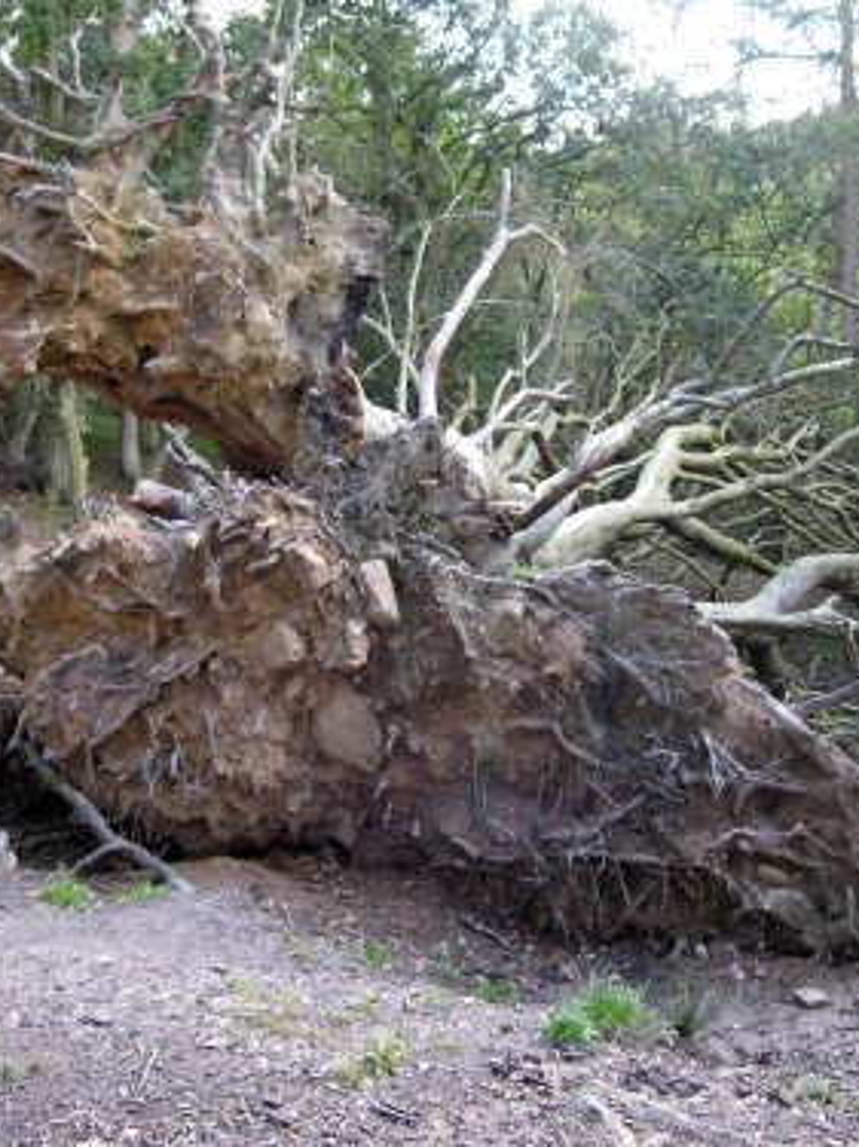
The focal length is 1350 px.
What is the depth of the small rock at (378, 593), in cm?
548.4
